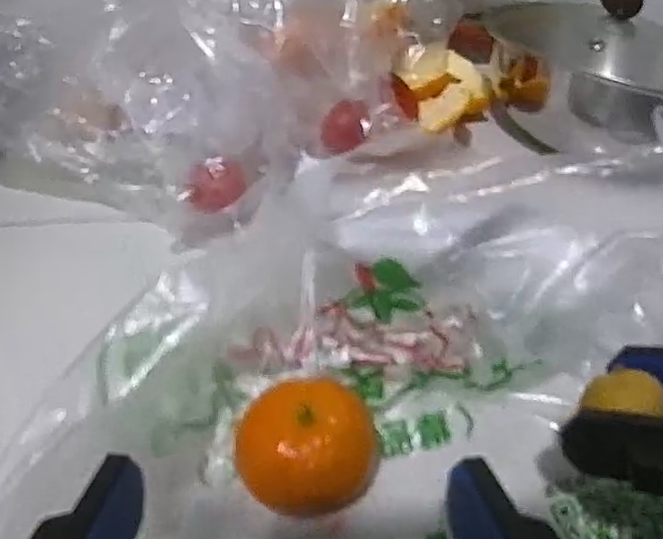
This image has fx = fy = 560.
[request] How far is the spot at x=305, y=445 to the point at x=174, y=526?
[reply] approximately 51 millimeters
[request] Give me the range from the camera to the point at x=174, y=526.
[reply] approximately 146 millimeters
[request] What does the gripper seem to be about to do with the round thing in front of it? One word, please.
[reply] Grasping
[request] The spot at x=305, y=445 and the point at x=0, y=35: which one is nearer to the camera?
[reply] the spot at x=305, y=445
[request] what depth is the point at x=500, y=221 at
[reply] approximately 169 millimeters
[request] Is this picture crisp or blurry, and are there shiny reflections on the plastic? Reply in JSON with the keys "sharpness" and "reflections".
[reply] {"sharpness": "blurry", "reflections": true}
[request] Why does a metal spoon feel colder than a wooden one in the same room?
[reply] Metal conducts heat away from your hand faster than wood does.
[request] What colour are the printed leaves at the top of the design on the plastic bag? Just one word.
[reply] Green
